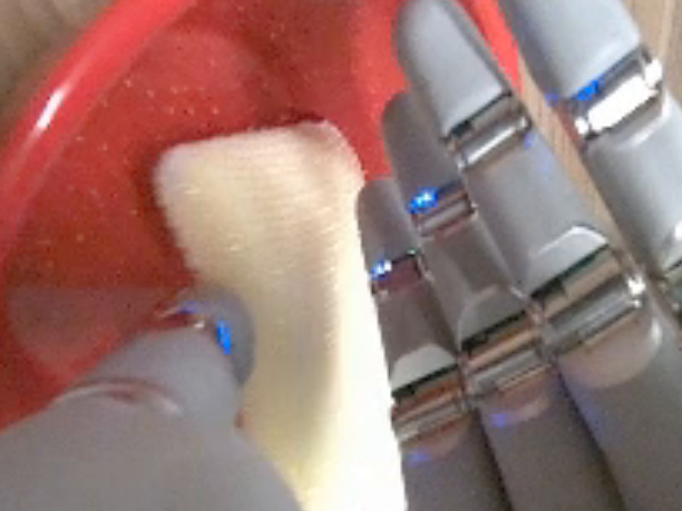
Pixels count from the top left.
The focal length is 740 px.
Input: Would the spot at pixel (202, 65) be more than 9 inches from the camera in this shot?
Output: No
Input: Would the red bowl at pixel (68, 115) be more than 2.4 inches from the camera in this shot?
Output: Yes
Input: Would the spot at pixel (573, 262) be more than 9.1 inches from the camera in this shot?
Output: No
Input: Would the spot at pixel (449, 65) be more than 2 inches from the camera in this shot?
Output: Yes
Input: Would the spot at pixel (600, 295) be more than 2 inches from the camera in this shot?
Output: Yes
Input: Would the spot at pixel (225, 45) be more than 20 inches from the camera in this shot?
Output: No
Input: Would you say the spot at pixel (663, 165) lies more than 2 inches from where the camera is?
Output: Yes
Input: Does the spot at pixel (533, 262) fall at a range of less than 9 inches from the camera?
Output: Yes
